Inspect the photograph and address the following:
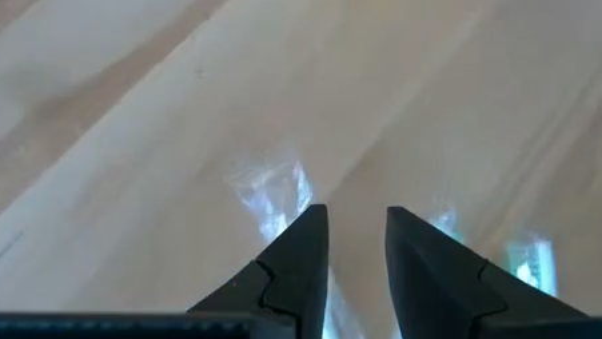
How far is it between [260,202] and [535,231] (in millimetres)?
108

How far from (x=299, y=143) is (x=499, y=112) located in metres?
0.084

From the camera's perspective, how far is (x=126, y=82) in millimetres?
176

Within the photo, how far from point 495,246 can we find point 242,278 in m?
0.128

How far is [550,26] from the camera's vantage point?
0.182m

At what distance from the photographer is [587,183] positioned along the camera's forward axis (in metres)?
0.170

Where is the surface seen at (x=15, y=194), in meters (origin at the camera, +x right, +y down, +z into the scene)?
(-0.108, 0.009, 0.167)

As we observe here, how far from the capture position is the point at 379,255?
0.536 ft

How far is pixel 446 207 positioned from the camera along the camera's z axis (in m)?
0.168

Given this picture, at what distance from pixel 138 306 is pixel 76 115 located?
7.8cm

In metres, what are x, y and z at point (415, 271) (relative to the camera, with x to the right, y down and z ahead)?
(0.022, 0.019, 0.081)

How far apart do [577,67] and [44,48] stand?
22.4 centimetres

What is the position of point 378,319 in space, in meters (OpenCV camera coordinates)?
(0.029, 0.055, 0.158)

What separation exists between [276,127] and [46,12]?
0.109 metres

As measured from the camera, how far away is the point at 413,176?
6.69 inches

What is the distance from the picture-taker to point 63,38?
17.9cm

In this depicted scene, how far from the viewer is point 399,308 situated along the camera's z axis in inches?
3.66

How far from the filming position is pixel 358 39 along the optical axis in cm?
18.0
